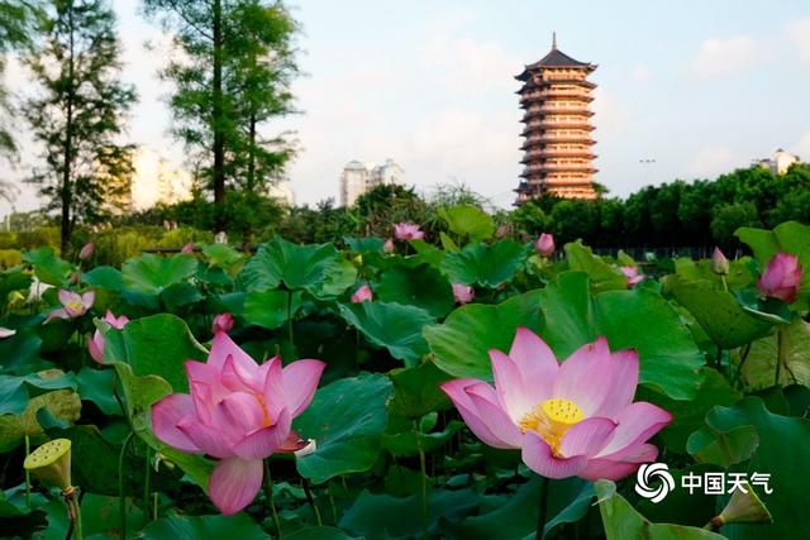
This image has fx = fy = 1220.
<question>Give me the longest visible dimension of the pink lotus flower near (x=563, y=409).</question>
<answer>0.21 metres</answer>
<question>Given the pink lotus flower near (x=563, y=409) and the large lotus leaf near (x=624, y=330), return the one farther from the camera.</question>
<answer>the large lotus leaf</answer>
